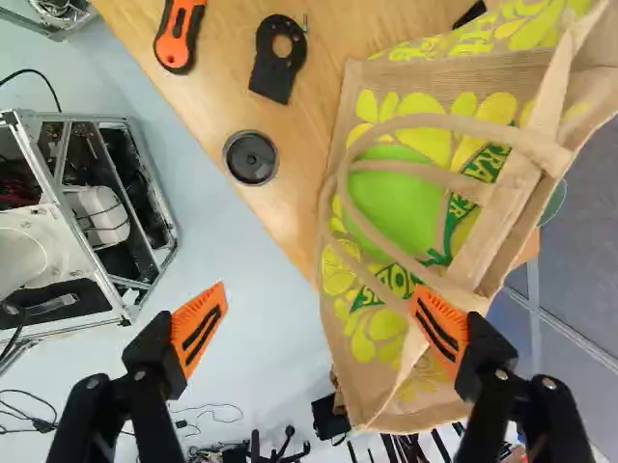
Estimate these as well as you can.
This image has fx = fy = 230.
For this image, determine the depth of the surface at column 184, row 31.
~0.298 metres.
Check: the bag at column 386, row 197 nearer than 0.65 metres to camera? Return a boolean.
True
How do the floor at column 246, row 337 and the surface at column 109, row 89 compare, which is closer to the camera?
The surface at column 109, row 89.
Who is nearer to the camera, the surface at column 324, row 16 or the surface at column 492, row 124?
The surface at column 492, row 124.
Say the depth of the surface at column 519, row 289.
~0.979 metres.
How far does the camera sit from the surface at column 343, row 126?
~0.386 metres.
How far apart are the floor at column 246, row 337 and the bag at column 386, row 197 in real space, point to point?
~1.431 metres.
